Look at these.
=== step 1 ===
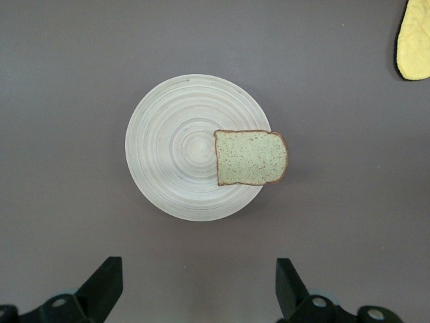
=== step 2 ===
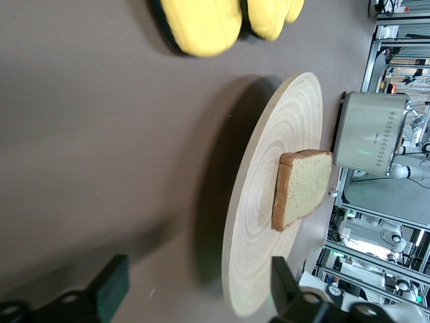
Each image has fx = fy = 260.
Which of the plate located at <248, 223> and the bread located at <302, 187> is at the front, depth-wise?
The plate

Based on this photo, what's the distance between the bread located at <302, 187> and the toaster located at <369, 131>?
0.600 m

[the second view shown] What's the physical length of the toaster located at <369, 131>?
0.252 m

